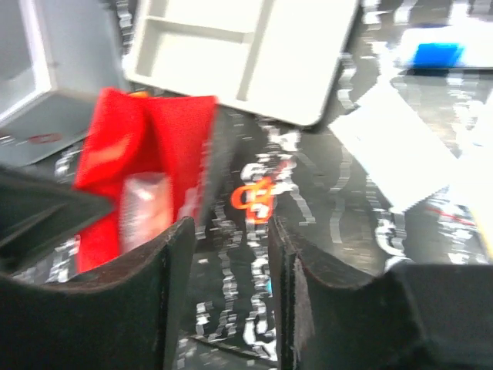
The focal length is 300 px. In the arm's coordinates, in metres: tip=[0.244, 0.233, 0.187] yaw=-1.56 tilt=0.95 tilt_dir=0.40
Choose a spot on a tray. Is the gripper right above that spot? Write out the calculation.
Tray: at (264, 55)
Spot straight below the gripper: (314, 200)
Error right in the image ≈ -0.052 m
Error up in the image ≈ 0.152 m
Image right, in the arm's axes = (cos(yaw), sin(yaw)) = (cos(-1.56), sin(-1.56)) = (0.011, -1.000)
Image up, in the arm's axes = (-sin(yaw), cos(yaw)) = (1.000, 0.011)
Move = error right × image right + error up × image up = -0.052 × (0.011, -1.000) + 0.152 × (1.000, 0.011) = (0.151, 0.054) m
New position = tip + move = (0.244, 0.233) + (0.151, 0.054) = (0.395, 0.287) m
Distance to move = √(0.151² + 0.054²) = 0.160 m
Lined up (within 0.02 m)? 0.160 ≥ 0.02, so no
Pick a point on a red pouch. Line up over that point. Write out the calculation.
Red pouch: at (137, 135)
Spot straight below the gripper: (314, 200)
Error right in the image ≈ -0.090 m
Error up in the image ≈ 0.052 m
Image right, in the arm's axes = (cos(yaw), sin(yaw)) = (cos(-1.56), sin(-1.56)) = (0.011, -1.000)
Image up, in the arm's axes = (-sin(yaw), cos(yaw)) = (1.000, 0.011)
Move = error right × image right + error up × image up = -0.090 × (0.011, -1.000) + 0.052 × (1.000, 0.011) = (0.051, 0.091) m
New position = tip + move = (0.244, 0.233) + (0.051, 0.091) = (0.295, 0.324) m
Distance to move = √(0.051² + 0.091²) = 0.104 m
Lined up to begin with (within 0.02 m)? 0.104 ≥ 0.02, so no
